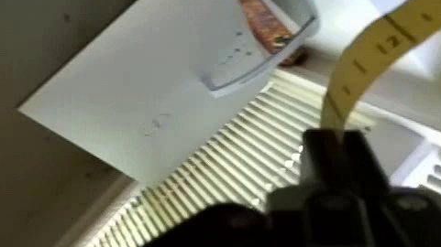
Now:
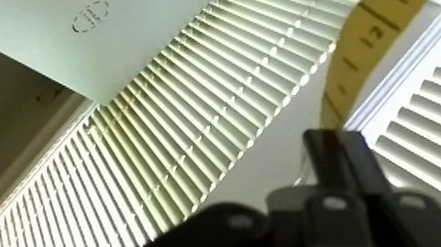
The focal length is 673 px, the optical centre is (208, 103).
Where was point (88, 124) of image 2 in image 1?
[136, 203]
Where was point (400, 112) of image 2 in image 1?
hidden
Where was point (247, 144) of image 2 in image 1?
hidden
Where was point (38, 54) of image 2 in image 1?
[114, 153]
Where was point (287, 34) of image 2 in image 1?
hidden
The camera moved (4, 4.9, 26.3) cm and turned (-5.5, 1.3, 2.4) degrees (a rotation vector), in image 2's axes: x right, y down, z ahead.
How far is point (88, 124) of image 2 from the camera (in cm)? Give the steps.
Match in image 1: (136, 203)
Lens distortion: small
Corrected for the turn = (136, 203) rotated by (5.5, -1.3, -2.4) degrees = (124, 141)
Shift in x = 124 − 88 = 36 px
Pixels from centre = 124 − 208 = -84 px
Depth = (focal length × move right − pixels from centre × move ahead) / shift = (673 × 4 − (-84) × 26.3) / 36 = (2692 − (-2209.2)) / 36 = 4901.2 / 36 = 136.1 cm
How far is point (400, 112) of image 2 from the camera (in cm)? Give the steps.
Match in image 1: hidden, so can't triangulate
Depth ≈ 71.2 cm
